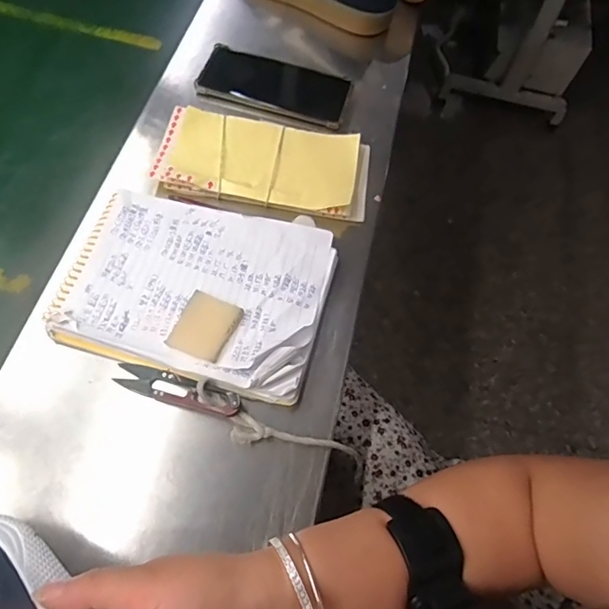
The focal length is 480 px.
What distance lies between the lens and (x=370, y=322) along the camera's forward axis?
1.184m

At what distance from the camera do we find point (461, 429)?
110.6 centimetres

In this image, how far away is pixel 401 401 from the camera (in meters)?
1.115

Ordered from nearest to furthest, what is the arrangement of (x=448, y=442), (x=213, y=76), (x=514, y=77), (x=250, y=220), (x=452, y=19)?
(x=250, y=220) < (x=213, y=76) < (x=448, y=442) < (x=514, y=77) < (x=452, y=19)

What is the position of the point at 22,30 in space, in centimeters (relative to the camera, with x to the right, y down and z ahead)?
(-34.2, -33.2, 59.2)

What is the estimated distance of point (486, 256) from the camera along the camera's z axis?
1.326 m

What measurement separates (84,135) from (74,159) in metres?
0.033

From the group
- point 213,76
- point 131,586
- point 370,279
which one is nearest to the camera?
point 131,586

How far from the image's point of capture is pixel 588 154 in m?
1.477

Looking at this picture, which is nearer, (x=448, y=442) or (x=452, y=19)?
(x=448, y=442)

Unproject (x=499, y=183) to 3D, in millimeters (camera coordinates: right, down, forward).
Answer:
(567, -352, 1411)

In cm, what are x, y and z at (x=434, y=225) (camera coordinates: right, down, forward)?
(35.3, -21.3, 131.2)

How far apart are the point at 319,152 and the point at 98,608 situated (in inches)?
16.15

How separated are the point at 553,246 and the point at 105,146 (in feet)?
4.139

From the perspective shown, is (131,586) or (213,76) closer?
(131,586)

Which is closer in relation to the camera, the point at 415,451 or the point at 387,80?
the point at 415,451

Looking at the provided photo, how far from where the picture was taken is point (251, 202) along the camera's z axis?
0.465 m

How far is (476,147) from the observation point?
4.818 feet

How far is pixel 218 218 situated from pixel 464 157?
1.195m

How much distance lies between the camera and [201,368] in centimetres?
38.5

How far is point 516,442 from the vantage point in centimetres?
109.2

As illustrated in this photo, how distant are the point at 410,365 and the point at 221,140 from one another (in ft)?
2.688

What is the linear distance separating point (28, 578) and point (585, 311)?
4.458 feet
